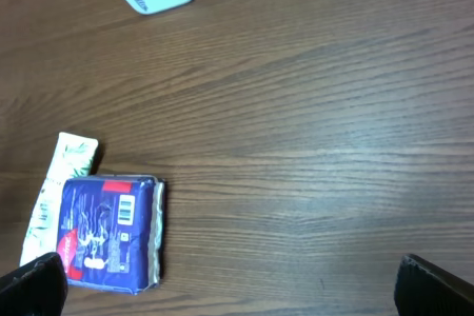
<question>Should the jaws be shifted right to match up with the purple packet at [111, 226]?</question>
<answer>No.</answer>
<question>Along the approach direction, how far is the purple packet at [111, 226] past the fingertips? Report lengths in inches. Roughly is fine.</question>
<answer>10 in.</answer>
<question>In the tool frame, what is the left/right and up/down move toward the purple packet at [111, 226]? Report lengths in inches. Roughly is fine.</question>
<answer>Left 5 in, down 7 in.</answer>
